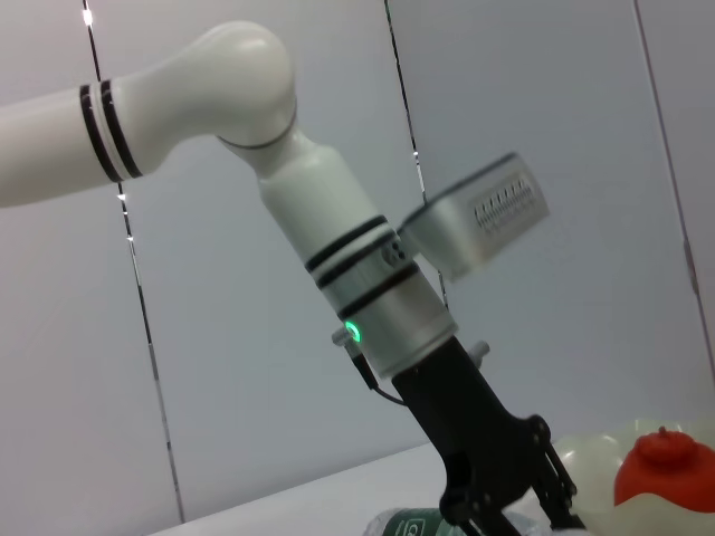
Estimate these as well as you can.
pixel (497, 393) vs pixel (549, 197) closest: Pixel (549, 197)
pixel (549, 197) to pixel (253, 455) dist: 0.485 metres
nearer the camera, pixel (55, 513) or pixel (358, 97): Pixel (55, 513)
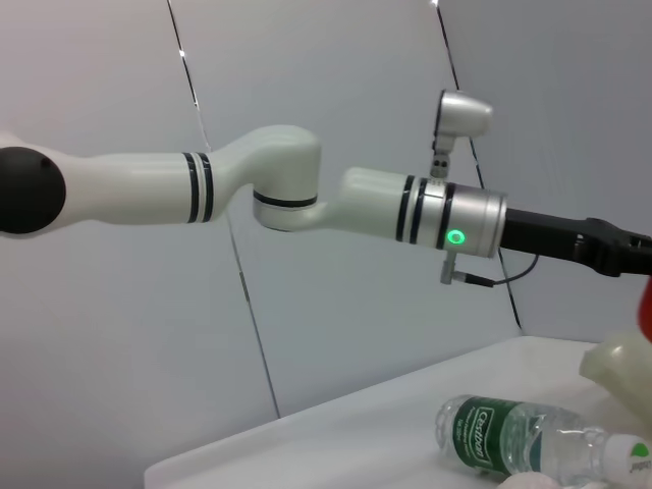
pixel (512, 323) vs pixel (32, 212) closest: Pixel (32, 212)
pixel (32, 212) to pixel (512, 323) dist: 0.775 metres
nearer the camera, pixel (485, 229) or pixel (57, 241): Pixel (485, 229)
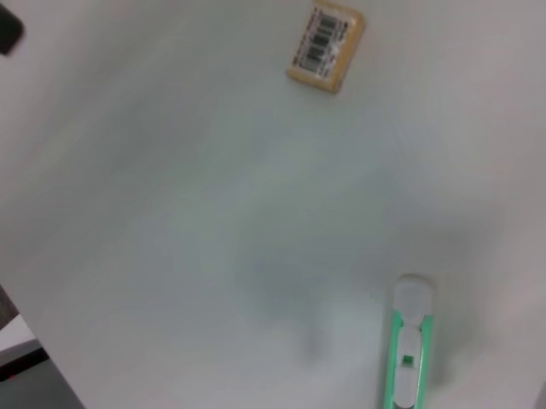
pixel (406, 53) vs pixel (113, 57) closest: Pixel (406, 53)
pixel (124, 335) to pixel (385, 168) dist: 0.147 metres
